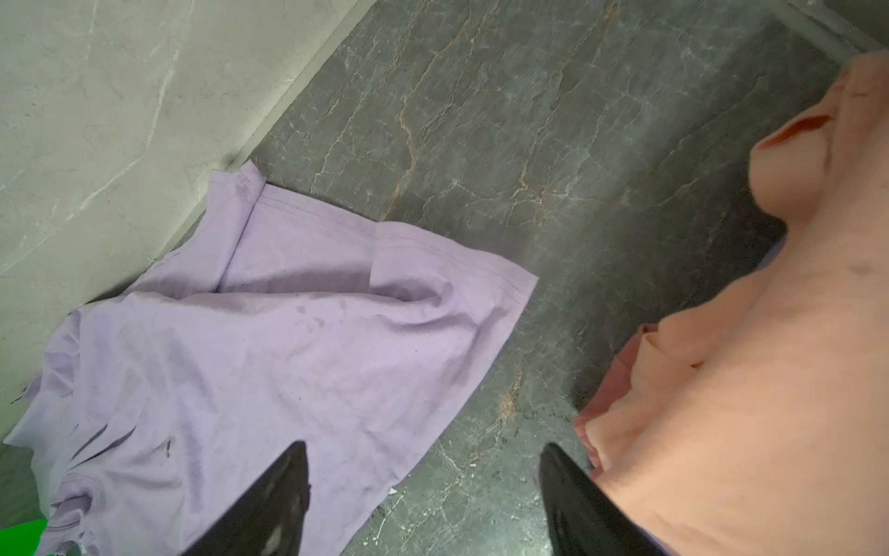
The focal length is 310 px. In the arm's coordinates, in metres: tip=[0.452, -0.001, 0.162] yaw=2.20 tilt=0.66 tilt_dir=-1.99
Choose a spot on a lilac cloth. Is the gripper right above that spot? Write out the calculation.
Lilac cloth: pixel (322, 327)
Where the gripper would land: (494, 368)
Error right in the image ≈ -0.156 m
Error up in the image ≈ 0.027 m
Image right, in the arm's axes = (cos(yaw), sin(yaw)) = (cos(2.20), sin(2.20)) = (-0.589, 0.808)
Image up, in the arm's axes = (-sin(yaw), cos(yaw)) = (-0.808, -0.589)
Move = error right × image right + error up × image up = -0.156 × (-0.589, 0.808) + 0.027 × (-0.808, -0.589) = (0.070, -0.142) m
Target = tip + move = (0.452, -0.001) + (0.070, -0.142) = (0.522, -0.143) m
Distance to move = √(0.070² + (-0.142)²) = 0.158 m
Lined up (within 0.02 m)? 0.158 ≥ 0.02, so no
